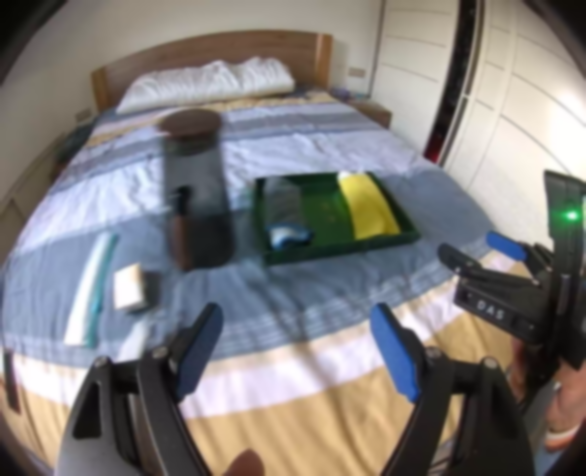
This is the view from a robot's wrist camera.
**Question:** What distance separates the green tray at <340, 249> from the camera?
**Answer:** About 38.6cm.

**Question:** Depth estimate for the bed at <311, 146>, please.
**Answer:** About 68.7cm.

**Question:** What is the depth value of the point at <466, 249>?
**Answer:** It's 42.7cm away.

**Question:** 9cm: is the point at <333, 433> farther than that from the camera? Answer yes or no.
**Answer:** yes

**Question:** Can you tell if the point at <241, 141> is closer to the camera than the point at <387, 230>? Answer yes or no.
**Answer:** no

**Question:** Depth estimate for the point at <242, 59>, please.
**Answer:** 115.5cm or so.

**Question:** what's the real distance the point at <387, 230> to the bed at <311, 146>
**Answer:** Just about 42.0cm.

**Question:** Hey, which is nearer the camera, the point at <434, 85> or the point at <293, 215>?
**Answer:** The point at <293, 215>, I think.

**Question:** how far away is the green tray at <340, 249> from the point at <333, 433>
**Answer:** ~29.1cm

